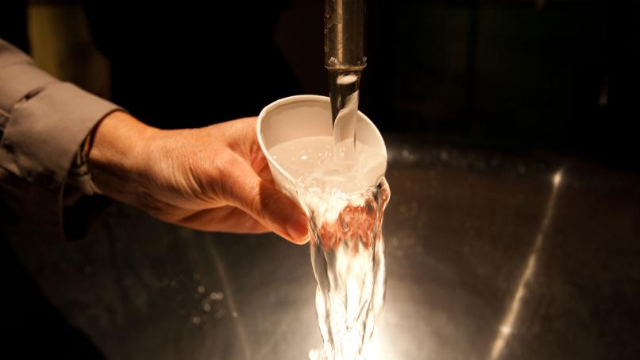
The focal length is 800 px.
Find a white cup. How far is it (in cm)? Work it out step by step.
Position in the image: (309, 125)
Edges: (258, 125), (385, 148)
Span in pixels = sqrt((385 - 258)^2 + (148 - 125)^2) = 129 px
Real span ≈ 7.5 cm
Distance = focal length * real span / span in pixels = 800 * 7.5 / 129 = 46.5 cm
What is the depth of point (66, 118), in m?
0.53
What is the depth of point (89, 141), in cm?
54.2
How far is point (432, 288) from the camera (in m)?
0.59
